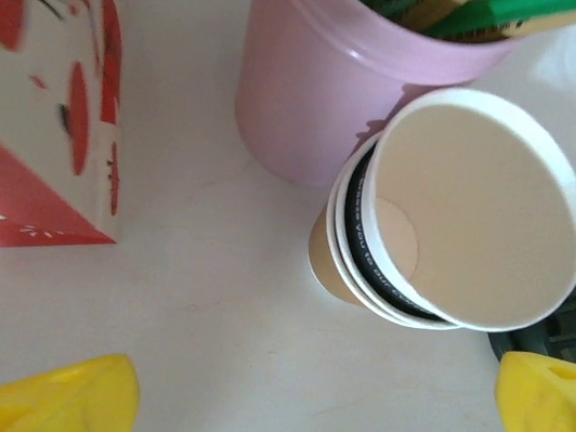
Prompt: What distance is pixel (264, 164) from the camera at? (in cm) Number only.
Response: 26.9

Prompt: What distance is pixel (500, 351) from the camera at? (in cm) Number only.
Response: 27.1

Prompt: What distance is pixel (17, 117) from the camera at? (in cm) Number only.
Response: 9.8

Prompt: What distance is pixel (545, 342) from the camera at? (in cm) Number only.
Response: 25.2

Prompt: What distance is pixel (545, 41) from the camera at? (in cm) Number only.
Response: 28.6

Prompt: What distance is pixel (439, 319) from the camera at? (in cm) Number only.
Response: 16.8

